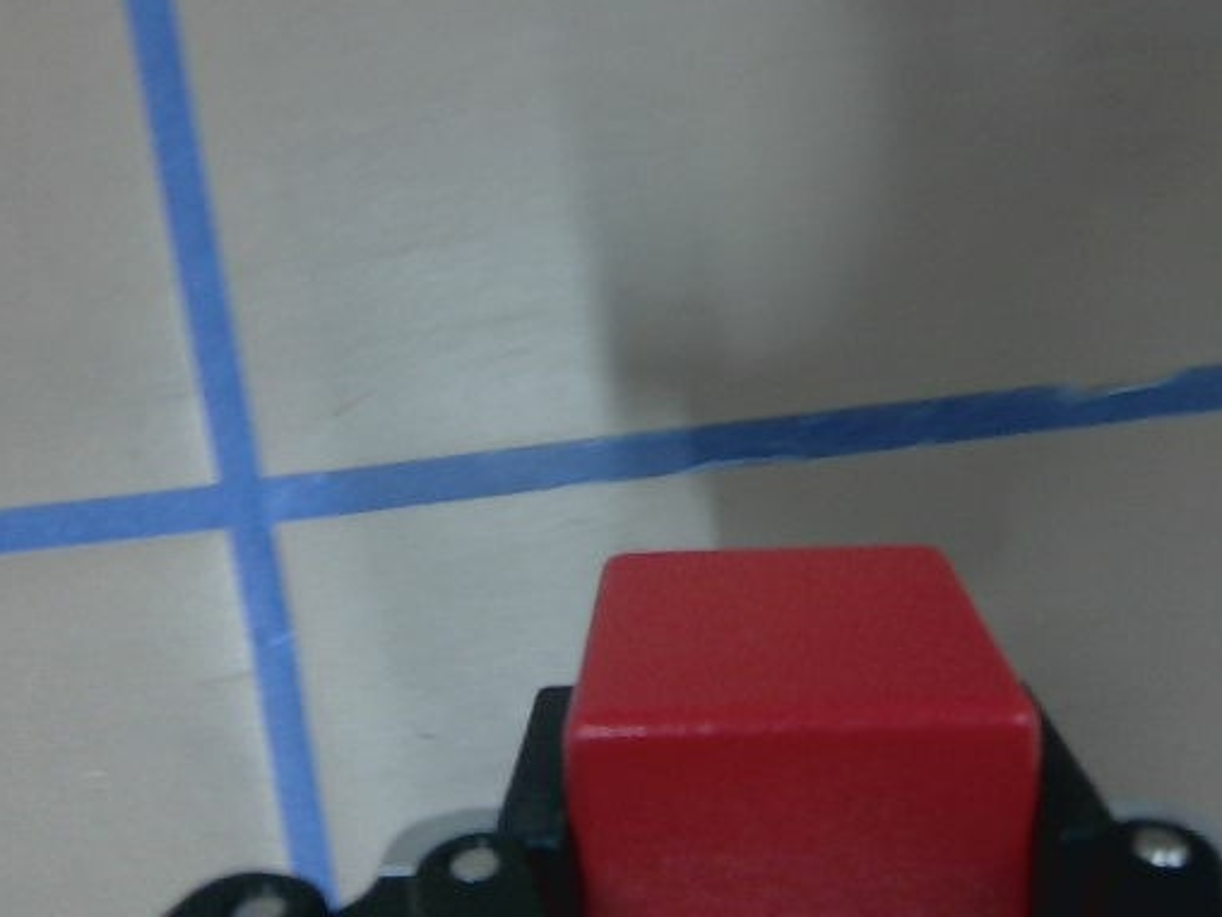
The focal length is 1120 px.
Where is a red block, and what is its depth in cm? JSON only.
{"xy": [807, 725], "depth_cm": 12.6}
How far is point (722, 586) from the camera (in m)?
0.156
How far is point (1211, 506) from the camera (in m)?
0.235
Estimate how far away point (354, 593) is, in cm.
23.8
